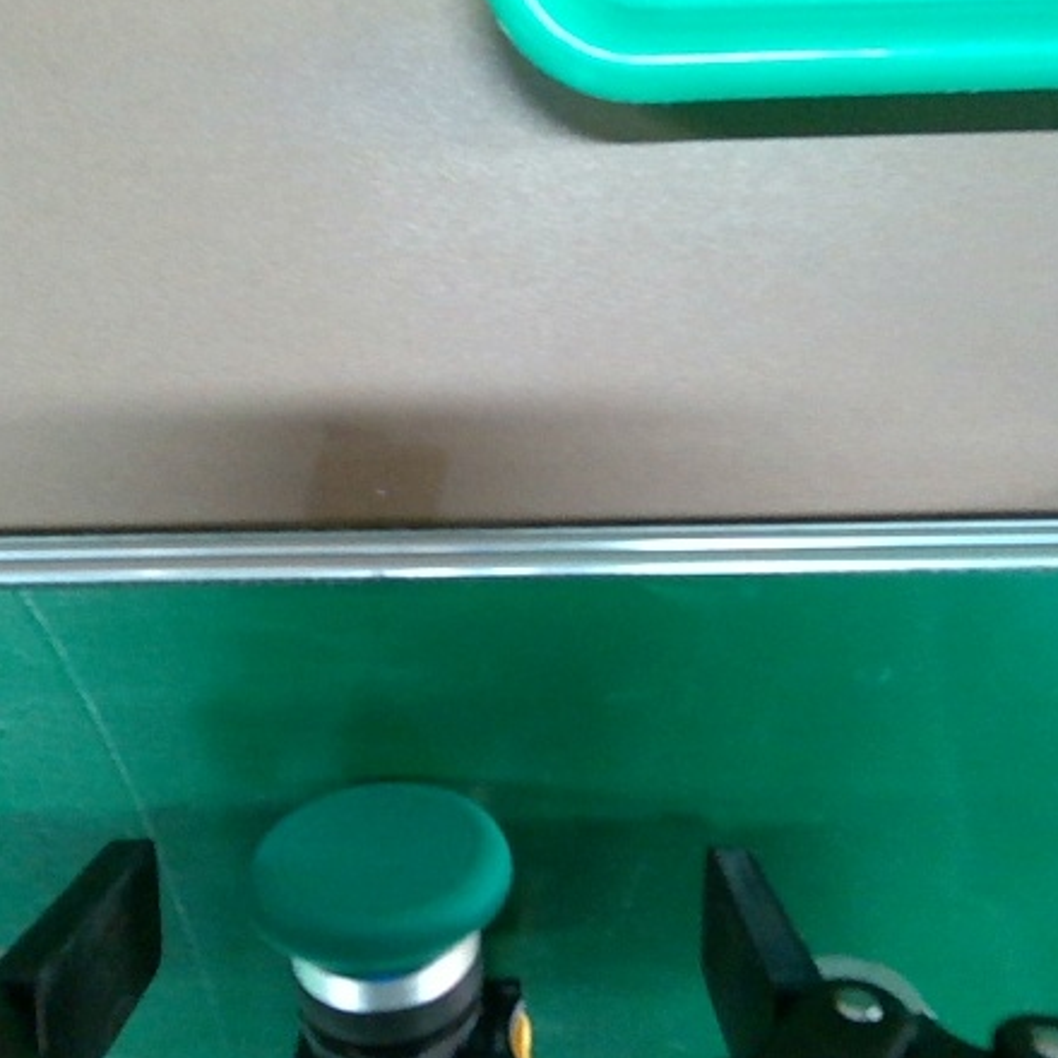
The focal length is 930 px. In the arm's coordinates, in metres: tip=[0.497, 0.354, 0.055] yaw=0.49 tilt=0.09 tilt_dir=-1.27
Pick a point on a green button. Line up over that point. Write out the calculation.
Green button: at (381, 876)
Spot straight below the gripper: (440, 871)
Gap right in the image ≈ -0.007 m
Gap up in the image ≈ 0.014 m
Image right, in the arm's axes = (cos(yaw), sin(yaw)) = (cos(0.49), sin(0.49)) = (0.882, 0.471)
Image up, in the arm's axes = (-sin(yaw), cos(yaw)) = (-0.471, 0.882)
Move = gap right × image right + gap up × image up = -0.007 × (0.882, 0.471) + 0.014 × (-0.471, 0.882) = (-0.013, 0.009) m
Target = tip + move = (0.497, 0.354) + (-0.013, 0.009) = (0.484, 0.363) m
Length of the move = √((-0.013)² + 0.009²) = 0.016 m
Lined up to begin with (within 0.02 m)? 0.016 < 0.02, so yes
